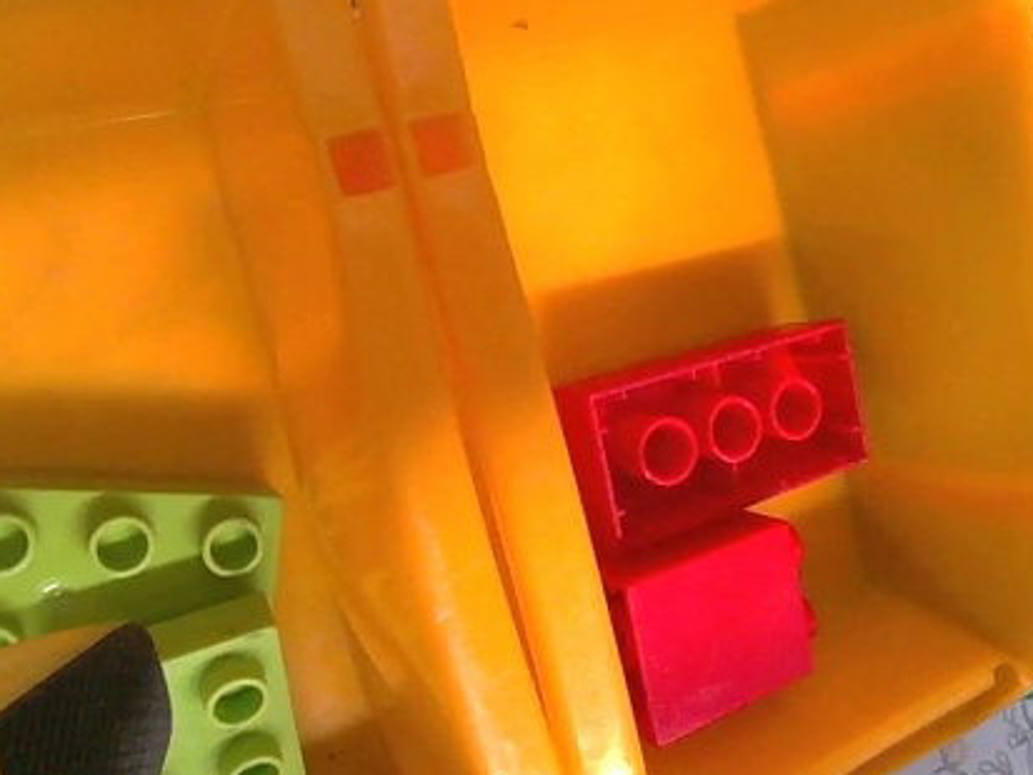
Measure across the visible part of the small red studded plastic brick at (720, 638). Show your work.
Physical span ≈ 3.4 cm
Endpoints: (683, 539), (745, 702)
Apparent span = √((745 - 683)² + (702 - 539)²) = 174 px
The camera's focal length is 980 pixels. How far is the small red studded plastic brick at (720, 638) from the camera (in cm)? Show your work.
Depth = focal length × physical span / apparent span = 980 × 3.4 / 174 = 19.1 cm
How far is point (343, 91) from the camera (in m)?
0.11
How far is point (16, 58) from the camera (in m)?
0.12
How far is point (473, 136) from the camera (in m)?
0.12
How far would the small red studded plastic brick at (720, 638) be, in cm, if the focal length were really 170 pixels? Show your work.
Depth = focal length × physical span / apparent span = 170 × 3.4 / 174 = 3.3 cm
